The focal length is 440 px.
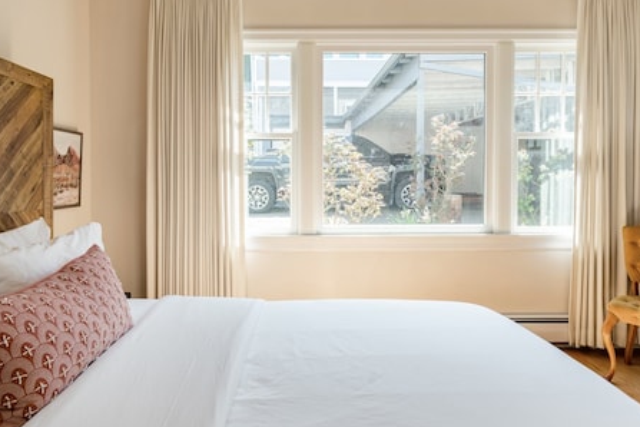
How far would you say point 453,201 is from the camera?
3.14 metres

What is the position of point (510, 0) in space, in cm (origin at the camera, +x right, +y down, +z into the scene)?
(127, -143, 293)

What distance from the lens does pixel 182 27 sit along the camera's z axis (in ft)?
8.89

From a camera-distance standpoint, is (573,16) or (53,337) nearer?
(53,337)

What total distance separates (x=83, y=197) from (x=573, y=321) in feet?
10.9

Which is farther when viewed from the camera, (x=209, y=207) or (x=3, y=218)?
(x=209, y=207)

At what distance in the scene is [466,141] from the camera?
3.10 meters

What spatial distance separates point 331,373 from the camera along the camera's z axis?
1.30m

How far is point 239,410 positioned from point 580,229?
273 cm

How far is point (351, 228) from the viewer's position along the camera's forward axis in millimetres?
3089

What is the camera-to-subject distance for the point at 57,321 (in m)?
1.12

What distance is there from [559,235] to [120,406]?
2961mm

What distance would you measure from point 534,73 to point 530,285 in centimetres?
146

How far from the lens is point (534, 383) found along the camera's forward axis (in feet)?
4.16

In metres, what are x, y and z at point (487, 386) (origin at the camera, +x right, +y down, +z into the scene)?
(0.45, 0.46, 1.24)

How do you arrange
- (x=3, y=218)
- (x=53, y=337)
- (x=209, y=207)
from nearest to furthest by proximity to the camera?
(x=53, y=337), (x=3, y=218), (x=209, y=207)

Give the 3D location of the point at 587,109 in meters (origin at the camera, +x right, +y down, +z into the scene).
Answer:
(1.75, -0.69, 2.95)

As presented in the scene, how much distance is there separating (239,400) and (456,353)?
709 millimetres

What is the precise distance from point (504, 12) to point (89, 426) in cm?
319

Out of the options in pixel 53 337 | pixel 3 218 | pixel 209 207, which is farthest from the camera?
pixel 209 207

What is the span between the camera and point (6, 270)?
50.7 inches

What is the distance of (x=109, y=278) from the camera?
1.48 meters

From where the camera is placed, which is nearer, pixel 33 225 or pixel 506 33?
pixel 33 225
